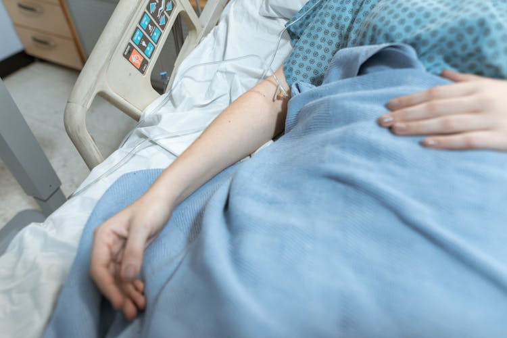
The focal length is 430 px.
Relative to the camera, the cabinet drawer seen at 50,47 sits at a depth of 1953 millimeters.
